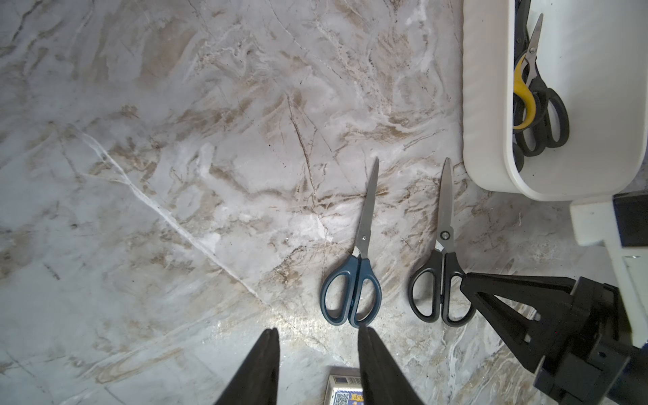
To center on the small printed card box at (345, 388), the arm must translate right.
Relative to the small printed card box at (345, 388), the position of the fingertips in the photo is higher.
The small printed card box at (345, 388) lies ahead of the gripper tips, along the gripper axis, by 2.7 inches.
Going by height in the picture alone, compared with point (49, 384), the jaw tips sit higher.
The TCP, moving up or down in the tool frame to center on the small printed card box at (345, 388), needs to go 6.7 inches down.
